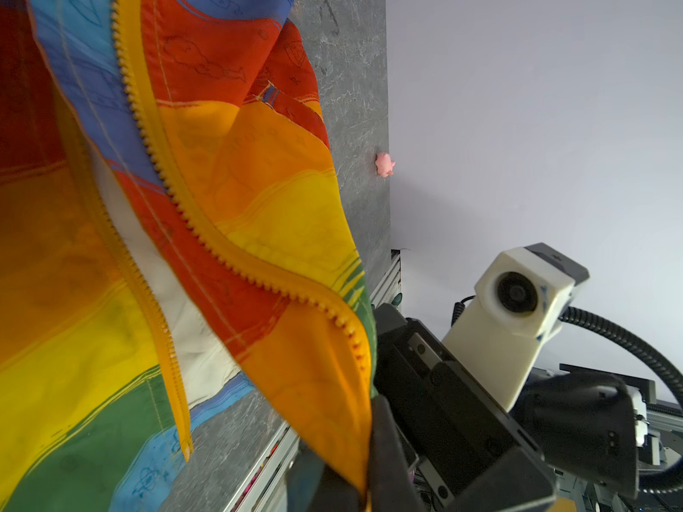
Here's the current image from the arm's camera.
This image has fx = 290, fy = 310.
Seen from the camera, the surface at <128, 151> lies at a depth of 0.120 metres.
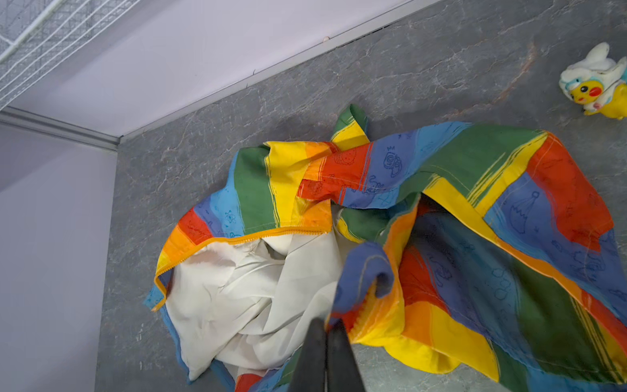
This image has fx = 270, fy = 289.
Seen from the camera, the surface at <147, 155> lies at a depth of 0.659 metres.
